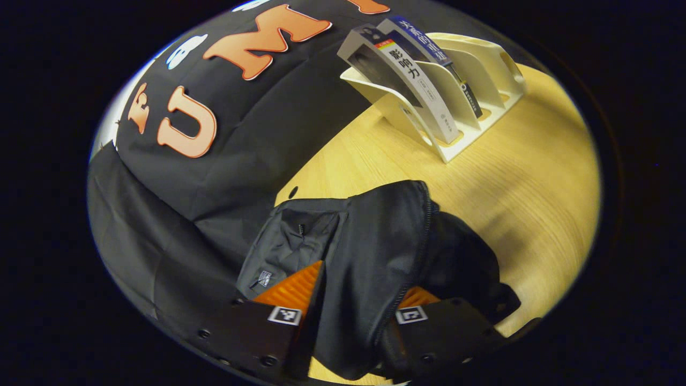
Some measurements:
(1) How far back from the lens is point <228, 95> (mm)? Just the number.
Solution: 379
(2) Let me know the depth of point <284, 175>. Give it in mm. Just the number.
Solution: 704
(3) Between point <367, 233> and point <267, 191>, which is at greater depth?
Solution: point <267, 191>
